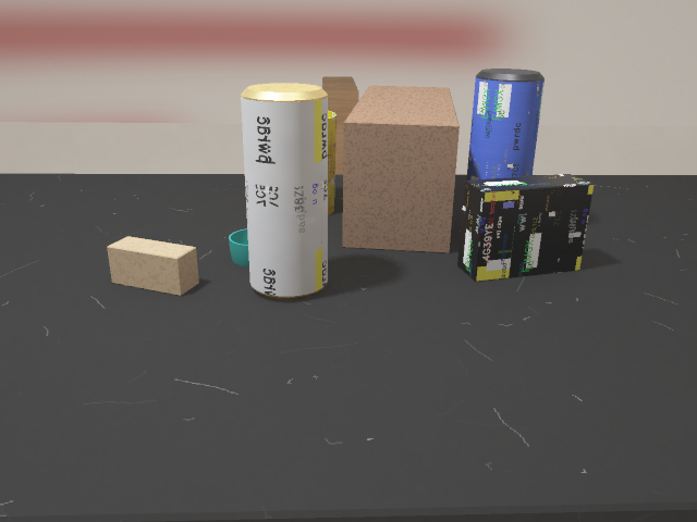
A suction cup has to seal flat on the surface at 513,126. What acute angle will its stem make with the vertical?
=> about 90°
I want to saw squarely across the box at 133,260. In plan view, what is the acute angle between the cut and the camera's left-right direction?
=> about 70°
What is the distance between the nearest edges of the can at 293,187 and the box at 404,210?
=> about 2.2 inches
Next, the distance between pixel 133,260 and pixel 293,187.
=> about 4.9 inches
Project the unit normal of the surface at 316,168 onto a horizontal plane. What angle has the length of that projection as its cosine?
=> about 0°
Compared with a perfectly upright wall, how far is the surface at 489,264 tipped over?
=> about 0°
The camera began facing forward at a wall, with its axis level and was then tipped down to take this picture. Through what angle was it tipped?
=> about 22°
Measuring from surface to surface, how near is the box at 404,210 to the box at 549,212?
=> about 1.0 inches
